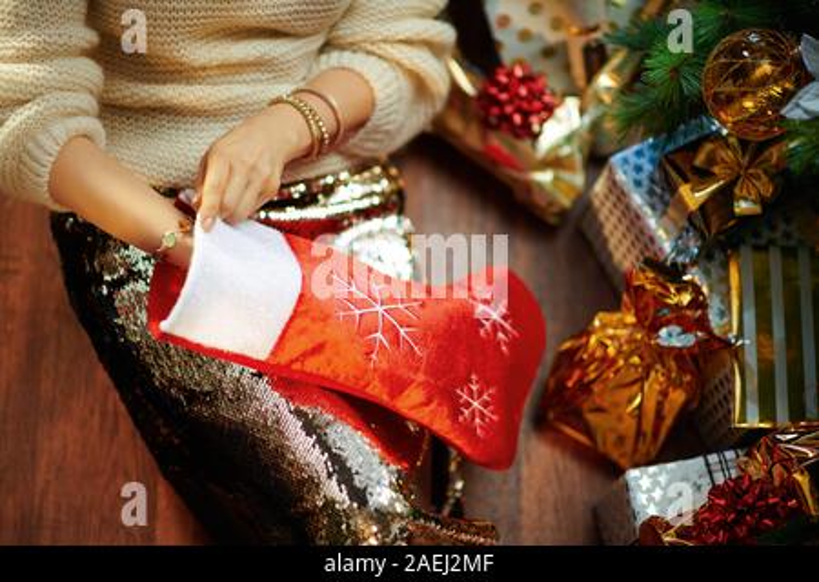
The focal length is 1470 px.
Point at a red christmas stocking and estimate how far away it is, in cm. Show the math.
Position in the image: (359, 331)
Edge pixels: (155, 270), (534, 379)
Span in pixels = √((534 - 155)² + (379 - 270)²) = 394 px
True span ≈ 37.0 cm
Distance = focal length · true span / span in pixels = 1470 · 37.0 / 394 = 138.0 cm
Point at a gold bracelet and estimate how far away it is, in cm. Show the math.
Position in the image: (310, 120)
Edge pixels: (288, 95), (328, 148)
Span in pixels = √((328 - 288)² + (148 - 95)²) = 66 px
True span ≈ 6.4 cm
Distance = focal length · true span / span in pixels = 1470 · 6.4 / 66 = 142.5 cm
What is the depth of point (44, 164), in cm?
132.2
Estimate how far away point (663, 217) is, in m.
1.65
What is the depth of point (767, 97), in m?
1.40
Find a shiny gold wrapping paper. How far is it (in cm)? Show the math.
Position in the image: (634, 368)
Edge pixels: (585, 442), (690, 280)
Span in pixels = √((690 - 585)² + (442 - 280)²) = 193 px
True span ≈ 22.1 cm
Distance = focal length · true span / span in pixels = 1470 · 22.1 / 193 = 168.3 cm
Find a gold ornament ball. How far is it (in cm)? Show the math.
Position in the image: (752, 82)
Edge pixels: (736, 135), (767, 30)
Span in pixels = √((767 - 736)² + (135 - 30)²) = 109 px
True span ≈ 10.4 cm
Distance = focal length · true span / span in pixels = 1470 · 10.4 / 109 = 140.3 cm
